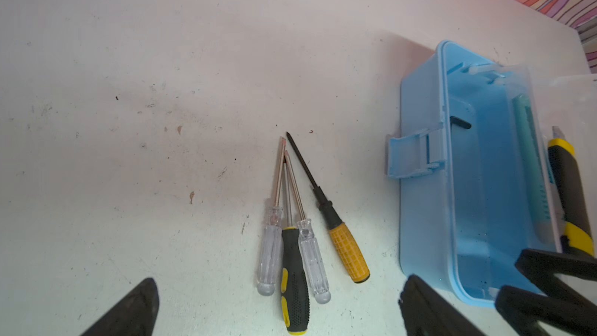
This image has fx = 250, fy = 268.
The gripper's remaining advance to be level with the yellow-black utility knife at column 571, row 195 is 15 centimeters.
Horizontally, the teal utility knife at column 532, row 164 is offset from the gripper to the right.
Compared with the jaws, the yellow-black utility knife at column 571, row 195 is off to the right.
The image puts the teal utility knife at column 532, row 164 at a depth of 27 centimeters.
